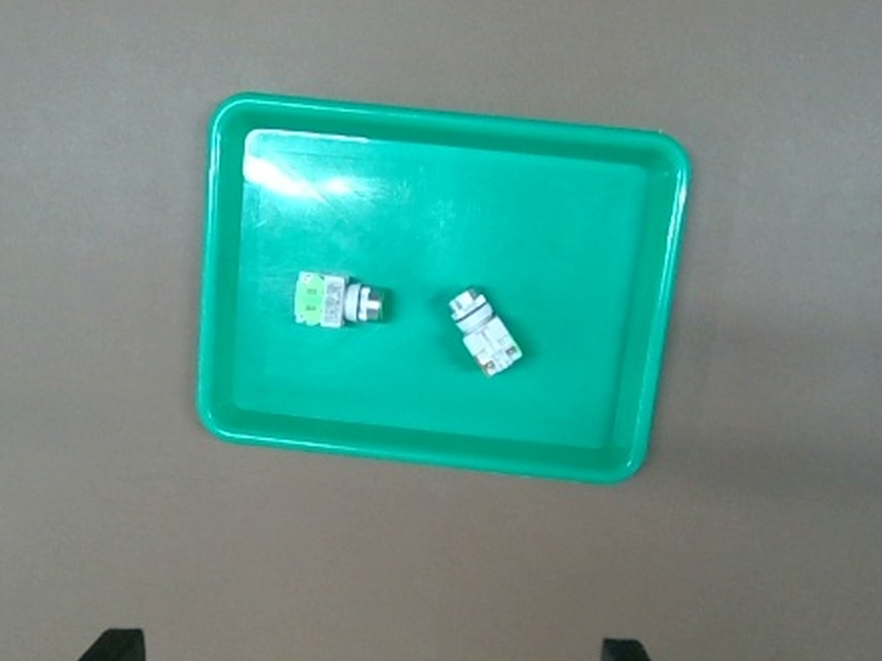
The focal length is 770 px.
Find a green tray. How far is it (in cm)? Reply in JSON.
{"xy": [556, 218], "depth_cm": 56.4}
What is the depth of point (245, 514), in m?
0.623
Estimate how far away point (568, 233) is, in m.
0.566
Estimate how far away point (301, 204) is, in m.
0.572
